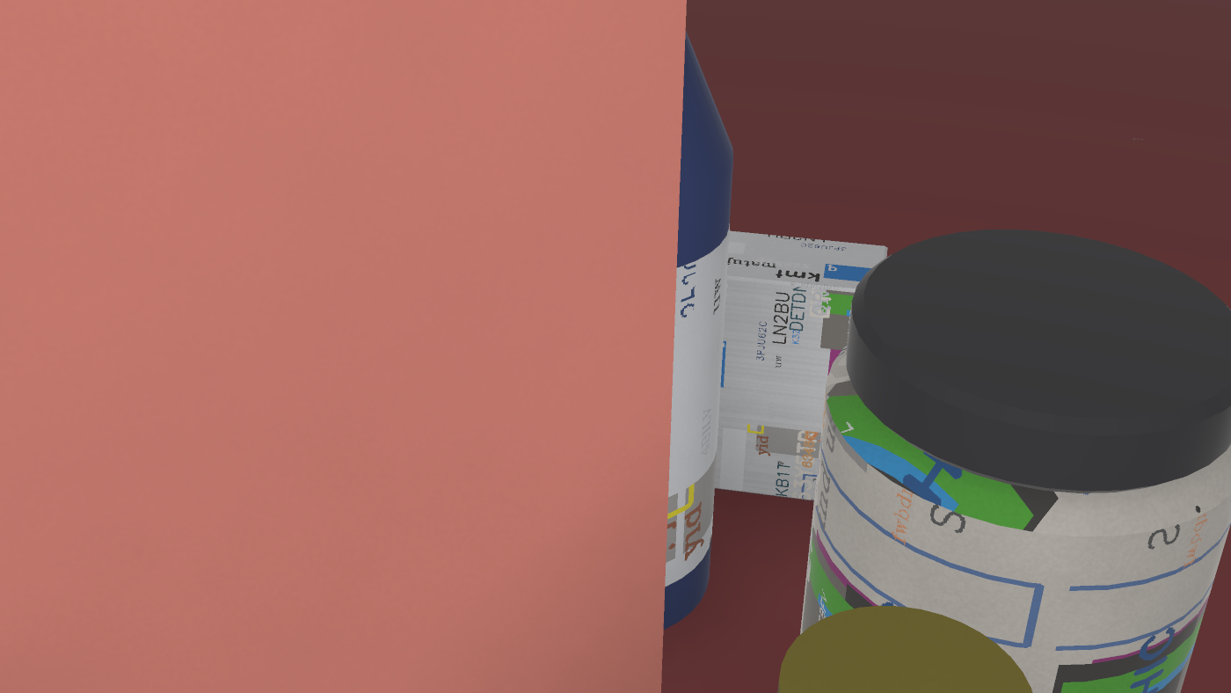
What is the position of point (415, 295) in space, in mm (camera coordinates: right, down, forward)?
(-24, -6, 175)

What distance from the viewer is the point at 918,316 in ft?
0.836

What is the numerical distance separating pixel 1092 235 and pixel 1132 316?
1.101 ft

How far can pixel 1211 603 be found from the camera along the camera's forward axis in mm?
388

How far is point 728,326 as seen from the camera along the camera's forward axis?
0.399 m

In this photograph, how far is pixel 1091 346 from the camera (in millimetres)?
247

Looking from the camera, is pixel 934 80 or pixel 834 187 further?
pixel 934 80

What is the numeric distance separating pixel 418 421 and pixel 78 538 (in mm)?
44

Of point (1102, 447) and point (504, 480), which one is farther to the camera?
point (1102, 447)

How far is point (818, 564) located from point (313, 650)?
0.379 ft

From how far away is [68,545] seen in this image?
0.574 feet

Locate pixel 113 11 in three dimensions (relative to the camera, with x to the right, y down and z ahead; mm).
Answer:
(-51, -34, 146)

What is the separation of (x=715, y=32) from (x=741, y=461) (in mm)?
407

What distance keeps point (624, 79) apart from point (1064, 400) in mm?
103

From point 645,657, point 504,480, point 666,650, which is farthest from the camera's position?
point 666,650

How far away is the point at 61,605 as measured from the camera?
0.179 m

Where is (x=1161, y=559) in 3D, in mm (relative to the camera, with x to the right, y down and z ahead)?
(92, 36, 241)

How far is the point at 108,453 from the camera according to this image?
171 millimetres

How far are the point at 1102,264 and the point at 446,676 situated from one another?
0.484 ft

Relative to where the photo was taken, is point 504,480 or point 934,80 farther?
point 934,80

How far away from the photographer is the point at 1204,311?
25.7 centimetres

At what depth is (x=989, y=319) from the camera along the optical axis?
254 mm

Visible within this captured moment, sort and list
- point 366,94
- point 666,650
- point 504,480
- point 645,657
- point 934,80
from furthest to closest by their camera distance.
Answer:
point 934,80, point 666,650, point 645,657, point 504,480, point 366,94
